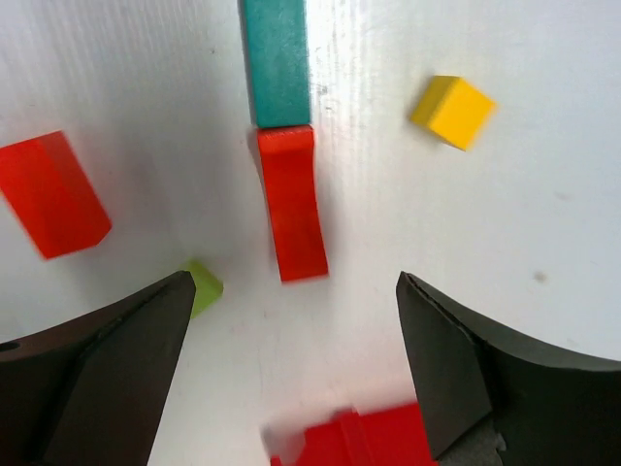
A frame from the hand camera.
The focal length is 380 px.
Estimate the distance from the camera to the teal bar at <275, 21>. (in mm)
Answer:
156
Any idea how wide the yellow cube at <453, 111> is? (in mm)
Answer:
31
